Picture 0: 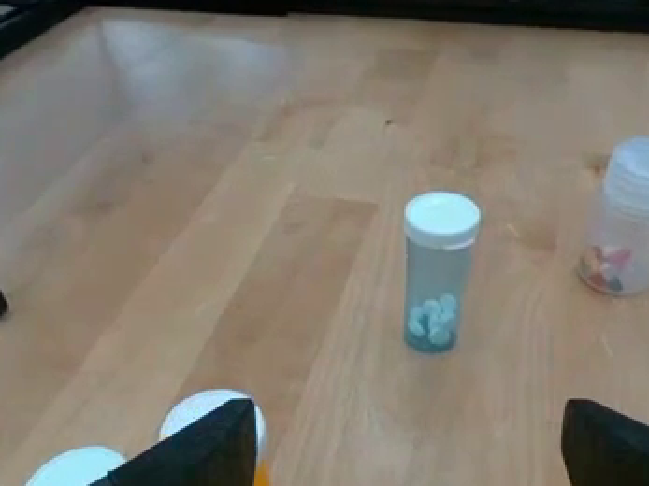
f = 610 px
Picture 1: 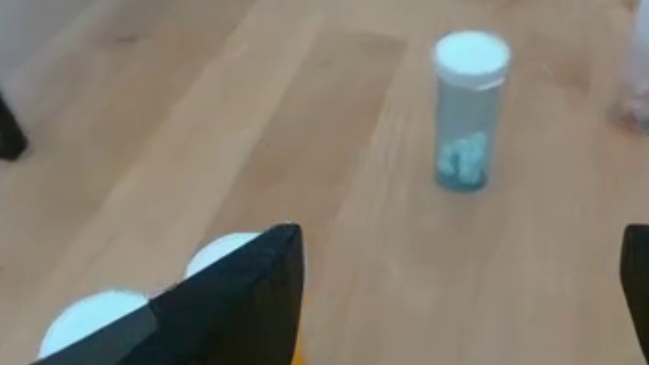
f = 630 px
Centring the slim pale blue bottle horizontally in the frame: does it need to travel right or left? left
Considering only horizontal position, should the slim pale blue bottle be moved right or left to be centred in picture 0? left
